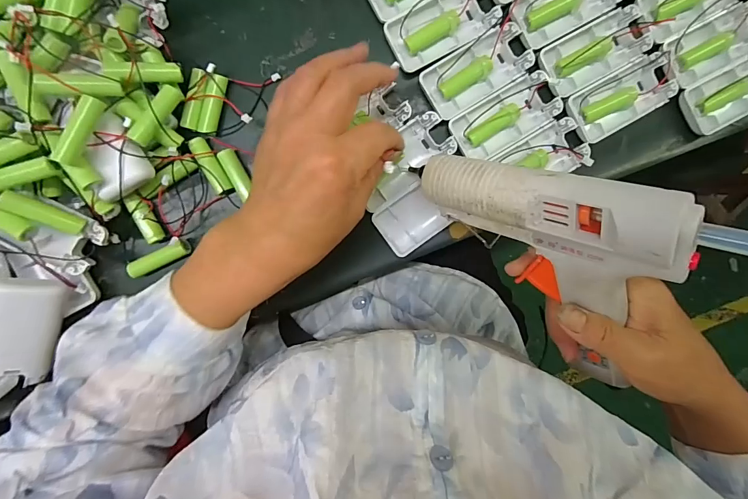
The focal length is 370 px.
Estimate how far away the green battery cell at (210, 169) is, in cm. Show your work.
Edges: (194, 137), (225, 193)
Real span ≈ 5.3 cm
Span in the image = √((225 - 194)² + (193 - 137)²) = 64 px
Depth = focal length · real span / span in the image = 370 · 5.3 / 64 = 30.6 cm
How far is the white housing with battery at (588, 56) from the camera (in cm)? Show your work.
Edges: (548, 82), (648, 29)
Real span ≈ 9.7 cm
Span in the image = √((648 - 548)² + (82 - 29)²) = 113 px
Depth = focal length · real span / span in the image = 370 · 9.7 / 113 = 31.8 cm
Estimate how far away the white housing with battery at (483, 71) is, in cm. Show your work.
Edges: (435, 109), (530, 50)
Real span ≈ 9.6 cm
Span in the image = √((530 - 435)² + (109 - 50)²) = 112 px
Depth = focal length · real span / span in the image = 370 · 9.6 / 112 = 31.7 cm
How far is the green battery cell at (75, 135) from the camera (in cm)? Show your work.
Edges: (94, 97), (62, 165)
Real span ≈ 5.2 cm
Span in the image = √((94 - 62)² + (165 - 97)²) = 75 px
Depth = focal length · real span / span in the image = 370 · 5.2 / 75 = 25.7 cm
